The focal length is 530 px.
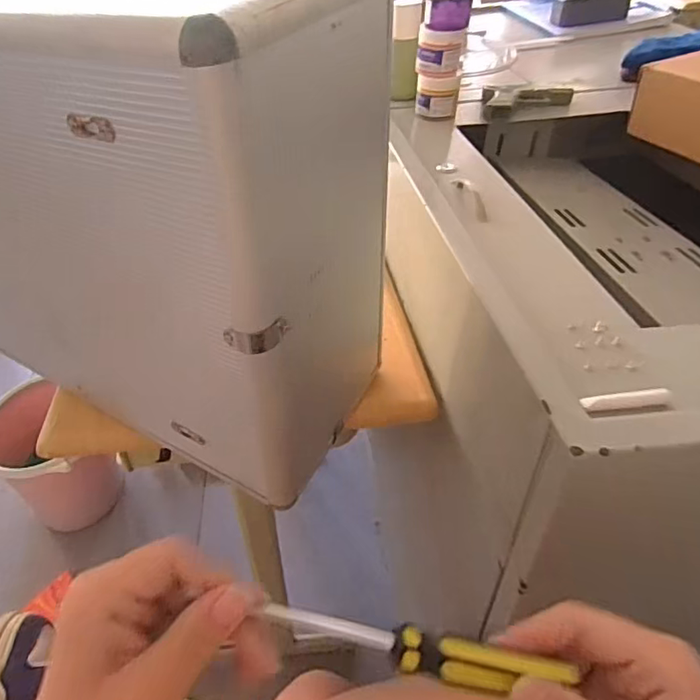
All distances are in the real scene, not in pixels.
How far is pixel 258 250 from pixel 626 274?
41.9 cm

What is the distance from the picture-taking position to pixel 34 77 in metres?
0.491

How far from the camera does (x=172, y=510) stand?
120.4cm

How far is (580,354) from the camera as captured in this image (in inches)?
15.68

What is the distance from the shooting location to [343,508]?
119.9 cm

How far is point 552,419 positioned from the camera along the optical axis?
0.348 metres

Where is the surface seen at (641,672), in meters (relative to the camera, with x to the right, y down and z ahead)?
(0.120, 0.133, 0.270)

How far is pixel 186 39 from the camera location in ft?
0.638

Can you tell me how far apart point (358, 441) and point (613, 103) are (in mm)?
776

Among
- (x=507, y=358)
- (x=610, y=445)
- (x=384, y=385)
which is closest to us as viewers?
(x=610, y=445)

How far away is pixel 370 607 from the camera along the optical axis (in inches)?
46.08

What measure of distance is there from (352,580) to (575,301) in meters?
0.913

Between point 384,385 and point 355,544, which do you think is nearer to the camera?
point 384,385

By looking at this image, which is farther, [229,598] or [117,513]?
[117,513]

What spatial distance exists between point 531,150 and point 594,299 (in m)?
0.435

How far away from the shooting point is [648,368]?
0.389 meters

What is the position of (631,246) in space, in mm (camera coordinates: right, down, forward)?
(292, -115, 599)

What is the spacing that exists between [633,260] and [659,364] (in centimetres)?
23.6

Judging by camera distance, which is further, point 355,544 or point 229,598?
point 355,544

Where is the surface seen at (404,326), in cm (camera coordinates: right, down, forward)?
(5.8, -3.1, 62.5)

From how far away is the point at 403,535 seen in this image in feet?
3.783

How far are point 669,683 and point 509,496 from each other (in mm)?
173

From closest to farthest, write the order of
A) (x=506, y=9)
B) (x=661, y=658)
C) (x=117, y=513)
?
(x=661, y=658) < (x=506, y=9) < (x=117, y=513)
